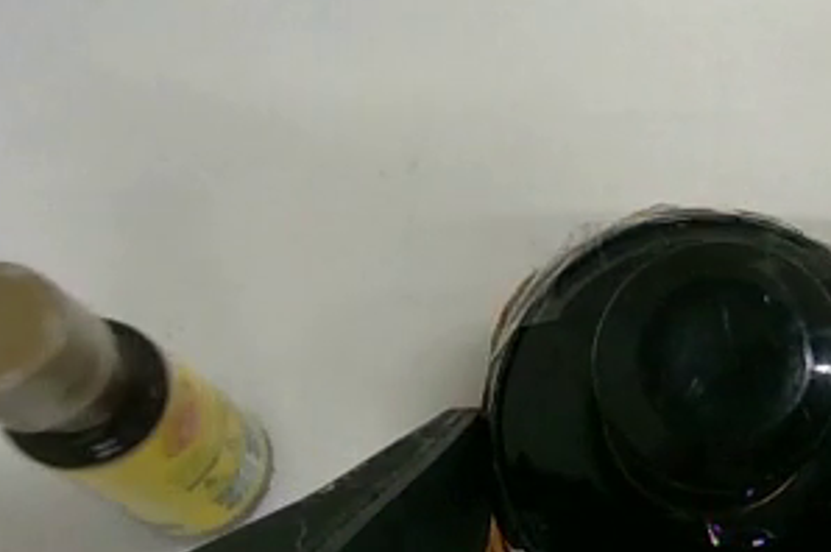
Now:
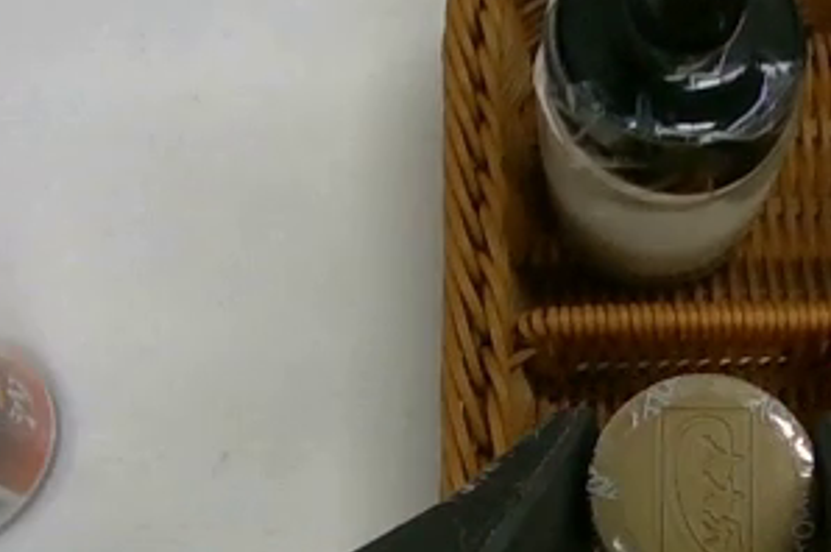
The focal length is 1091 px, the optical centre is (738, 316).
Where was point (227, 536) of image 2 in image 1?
out of view
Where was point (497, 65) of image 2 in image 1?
hidden
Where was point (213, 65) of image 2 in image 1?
[249, 348]
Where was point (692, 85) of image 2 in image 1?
hidden
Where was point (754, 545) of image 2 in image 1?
moved
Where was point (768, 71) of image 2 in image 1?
hidden
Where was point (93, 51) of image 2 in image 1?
hidden
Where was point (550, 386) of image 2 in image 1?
out of view
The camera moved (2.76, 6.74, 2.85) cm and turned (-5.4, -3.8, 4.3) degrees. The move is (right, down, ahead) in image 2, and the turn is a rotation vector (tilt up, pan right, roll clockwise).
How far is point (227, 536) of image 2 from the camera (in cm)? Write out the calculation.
In image 1: out of view, so can't triangulate
Depth: about 31.0 cm
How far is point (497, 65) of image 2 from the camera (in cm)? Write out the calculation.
In image 1: hidden, so can't triangulate
Depth: about 29.0 cm
